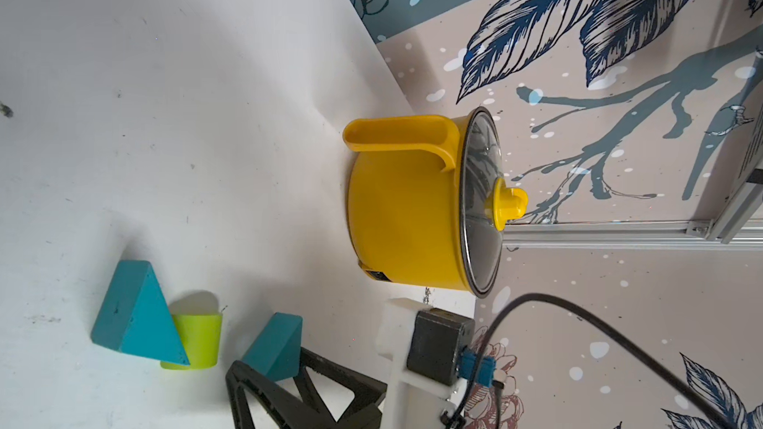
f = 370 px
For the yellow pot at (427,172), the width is 6.7 inches.
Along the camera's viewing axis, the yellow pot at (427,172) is 12.5 inches out.
